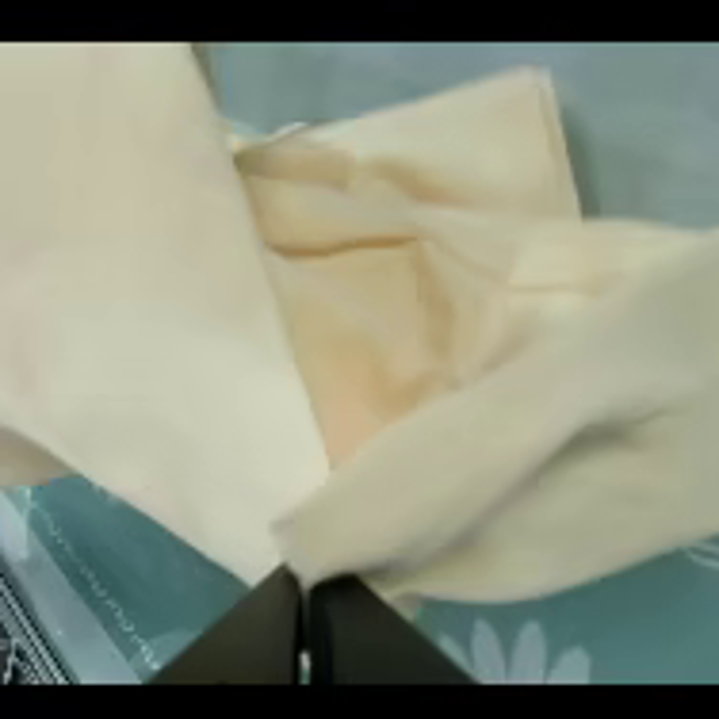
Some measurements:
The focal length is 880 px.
[request] Please tell me the depth of the spot at (499, 632) as seen from the camera. Use centimetres.
[reply] 31.1 cm.
[request] Out of the spot at (32, 552) and the spot at (158, 556), which one is the farther away?
[reply] The spot at (32, 552).
[request] Along the viewing direction, how far away is the spot at (216, 617) (centimetres)?
[reply] 43.5 cm.
[request] Which is further into the scene, the spot at (587, 610) or the spot at (147, 602)?
[reply] The spot at (147, 602).
[request] The spot at (32, 552) and the spot at (216, 617): distance (centimetres)?
[reply] 21.7 cm.
